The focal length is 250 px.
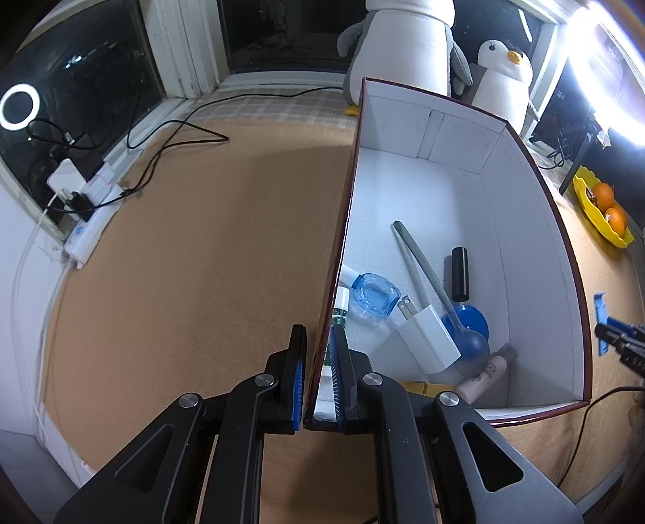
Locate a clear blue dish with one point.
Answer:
[375, 294]

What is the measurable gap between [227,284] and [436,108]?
29.7 cm

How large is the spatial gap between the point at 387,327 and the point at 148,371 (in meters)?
0.218

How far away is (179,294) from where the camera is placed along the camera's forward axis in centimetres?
20.9

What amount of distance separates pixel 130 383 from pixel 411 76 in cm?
50.2

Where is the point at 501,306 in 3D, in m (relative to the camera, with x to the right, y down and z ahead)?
(0.187, 0.039, 0.201)

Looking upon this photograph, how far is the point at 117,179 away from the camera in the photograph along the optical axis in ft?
0.942

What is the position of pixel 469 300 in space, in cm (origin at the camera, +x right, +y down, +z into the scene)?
(14.5, 3.1, 20.5)

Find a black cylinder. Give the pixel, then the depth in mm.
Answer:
(460, 274), 204 mm

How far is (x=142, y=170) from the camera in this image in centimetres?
29.6

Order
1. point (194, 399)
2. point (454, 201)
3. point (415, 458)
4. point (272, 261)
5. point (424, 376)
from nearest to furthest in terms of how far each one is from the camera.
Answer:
point (415, 458)
point (194, 399)
point (424, 376)
point (272, 261)
point (454, 201)

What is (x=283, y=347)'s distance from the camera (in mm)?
190

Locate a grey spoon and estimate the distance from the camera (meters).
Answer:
(433, 277), 0.212 meters

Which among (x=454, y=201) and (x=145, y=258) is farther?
(x=454, y=201)

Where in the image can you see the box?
(536, 277)

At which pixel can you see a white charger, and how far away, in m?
(429,343), 0.157 m

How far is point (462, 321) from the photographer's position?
182 millimetres

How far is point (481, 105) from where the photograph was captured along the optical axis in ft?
0.904

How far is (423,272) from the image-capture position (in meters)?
0.218

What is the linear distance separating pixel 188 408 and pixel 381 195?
0.257 m

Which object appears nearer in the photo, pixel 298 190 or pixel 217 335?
pixel 217 335

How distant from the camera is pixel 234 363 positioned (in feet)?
0.600
